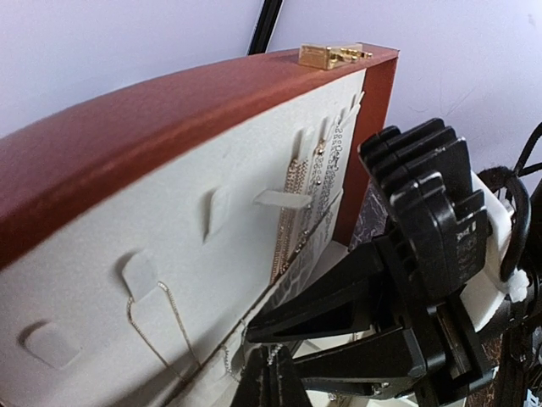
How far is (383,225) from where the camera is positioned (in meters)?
0.383

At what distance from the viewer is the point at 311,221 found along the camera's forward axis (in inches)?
6.69

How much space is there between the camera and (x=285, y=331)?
0.474ft

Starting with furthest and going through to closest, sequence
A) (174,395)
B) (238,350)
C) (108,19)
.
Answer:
(108,19), (238,350), (174,395)

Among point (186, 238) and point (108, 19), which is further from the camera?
point (108, 19)

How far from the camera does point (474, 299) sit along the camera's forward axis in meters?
0.108

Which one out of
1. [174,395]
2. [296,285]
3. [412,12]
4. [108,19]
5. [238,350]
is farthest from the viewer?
[412,12]

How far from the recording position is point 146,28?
398 millimetres

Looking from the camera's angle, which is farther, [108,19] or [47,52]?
[108,19]

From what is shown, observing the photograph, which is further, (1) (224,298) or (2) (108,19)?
(2) (108,19)

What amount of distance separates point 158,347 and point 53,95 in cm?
43.8

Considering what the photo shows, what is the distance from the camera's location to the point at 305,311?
131 millimetres

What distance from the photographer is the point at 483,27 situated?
349 millimetres

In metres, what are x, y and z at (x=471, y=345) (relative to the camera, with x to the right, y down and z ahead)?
(0.087, 0.059, 0.090)

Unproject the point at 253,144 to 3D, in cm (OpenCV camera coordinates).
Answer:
(-0.3, -1.7, 8.2)

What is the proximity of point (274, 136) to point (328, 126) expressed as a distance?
0.176 feet

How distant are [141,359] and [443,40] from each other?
0.614 m

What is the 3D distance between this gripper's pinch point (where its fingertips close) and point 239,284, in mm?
33

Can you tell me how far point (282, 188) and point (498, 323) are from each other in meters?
0.130

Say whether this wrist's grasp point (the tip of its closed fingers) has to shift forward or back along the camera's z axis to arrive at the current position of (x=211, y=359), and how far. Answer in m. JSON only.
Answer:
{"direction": "forward", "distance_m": 0.025}

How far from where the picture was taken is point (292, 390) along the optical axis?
64 mm

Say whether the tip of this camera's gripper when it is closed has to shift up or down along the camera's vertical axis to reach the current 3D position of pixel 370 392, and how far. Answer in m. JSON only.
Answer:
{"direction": "down", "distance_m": 0.045}

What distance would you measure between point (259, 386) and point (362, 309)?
0.300 ft

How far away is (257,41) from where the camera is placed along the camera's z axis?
0.634 metres

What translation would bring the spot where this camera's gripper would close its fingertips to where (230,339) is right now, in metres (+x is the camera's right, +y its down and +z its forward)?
(-0.018, 0.010, 0.035)

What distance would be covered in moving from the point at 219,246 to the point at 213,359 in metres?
0.064

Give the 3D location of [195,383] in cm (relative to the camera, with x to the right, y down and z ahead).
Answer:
(-3.0, 7.8, 10.8)
